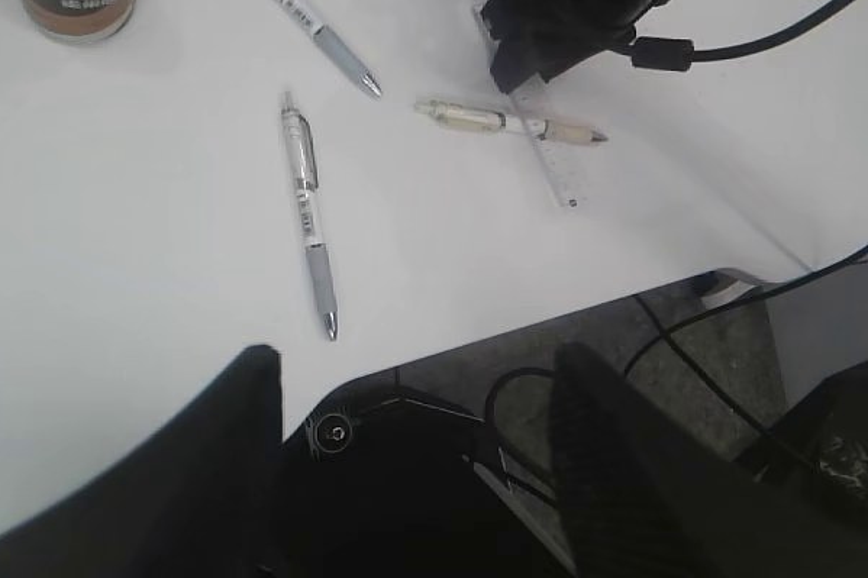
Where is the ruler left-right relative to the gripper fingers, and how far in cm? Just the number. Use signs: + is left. -10.2
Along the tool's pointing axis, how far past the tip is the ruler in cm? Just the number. 37.9
